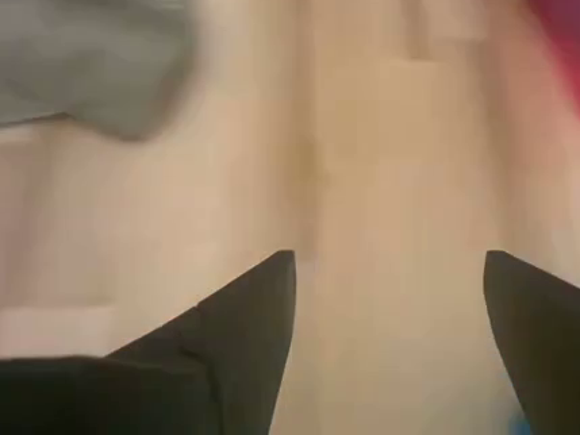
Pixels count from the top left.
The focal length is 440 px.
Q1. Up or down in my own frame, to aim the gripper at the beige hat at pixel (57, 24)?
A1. Shift up.

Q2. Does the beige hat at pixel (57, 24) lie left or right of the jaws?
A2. I'd say left.

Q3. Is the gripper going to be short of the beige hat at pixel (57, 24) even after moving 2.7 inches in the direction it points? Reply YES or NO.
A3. YES

